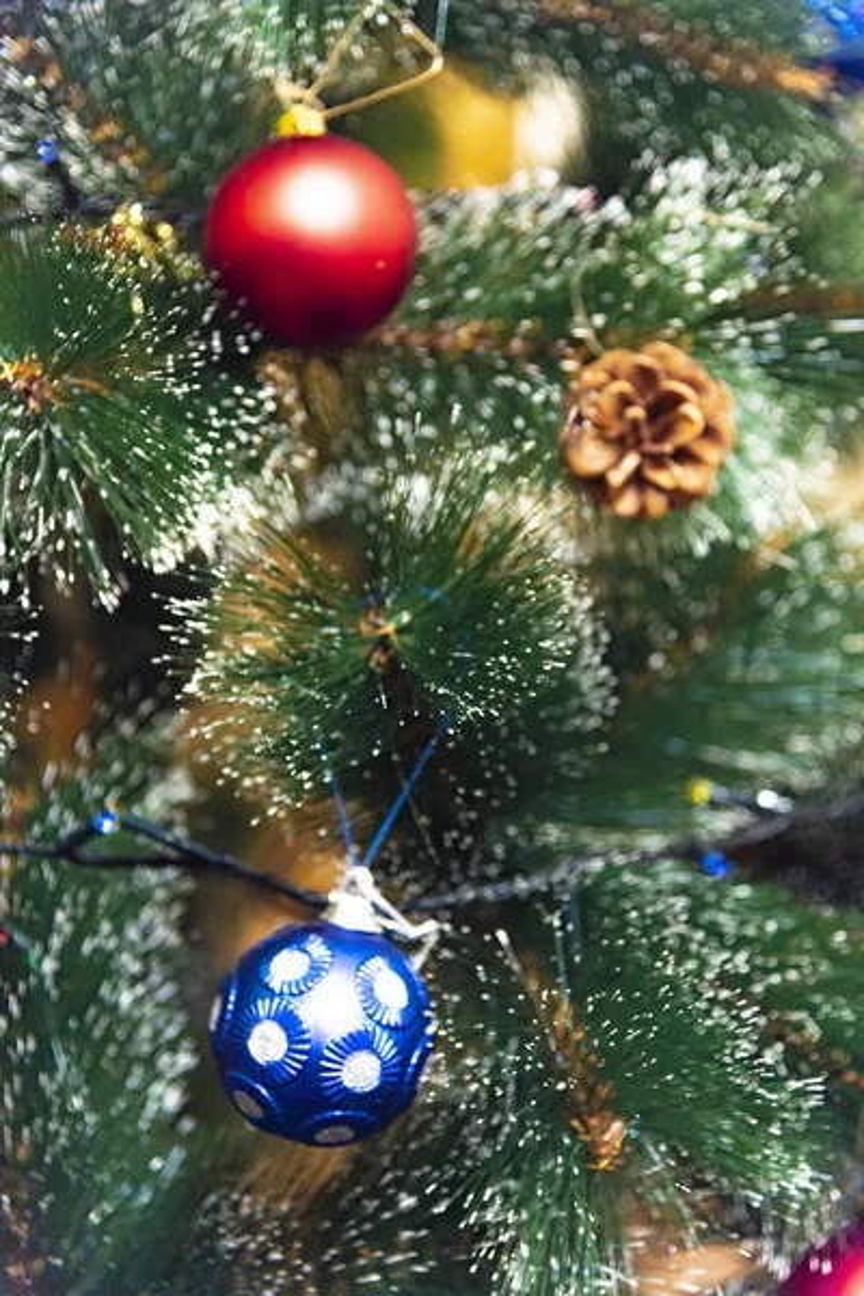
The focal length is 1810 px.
Would a 25 mm slot accommodate the brown pine cone widthwise?
no
What gripper opening do I need for the blue christmas ball ornament at (x=322, y=1033)? Measure in millimetres.
58 mm
What width must the gripper clear to close on the glossy red bauble at (x=312, y=238)? Measure in millimetres.
58 mm
What's the camera depth reading for the blue christmas ball ornament at (x=322, y=1033)? Measure in millimetres.
458 mm
